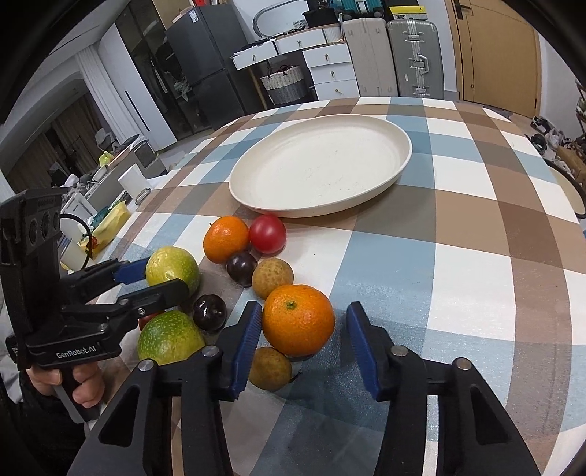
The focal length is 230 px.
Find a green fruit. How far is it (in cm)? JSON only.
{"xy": [169, 263], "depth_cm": 14.9}
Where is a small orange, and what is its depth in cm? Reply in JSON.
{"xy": [226, 237], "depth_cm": 15.8}
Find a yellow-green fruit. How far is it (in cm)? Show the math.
Pixel: (273, 273)
Opposite edges: (252, 286), (289, 265)
Size in pixels = √((289 - 252)² + (286 - 265)²) = 43 px
Actual size ≈ 2.7 cm
Depth = focal length × actual size / size in pixels = 230 × 2.7 / 43 = 14.4 cm
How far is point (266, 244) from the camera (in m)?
0.161
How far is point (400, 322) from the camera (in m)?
0.117
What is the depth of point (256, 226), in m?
0.164
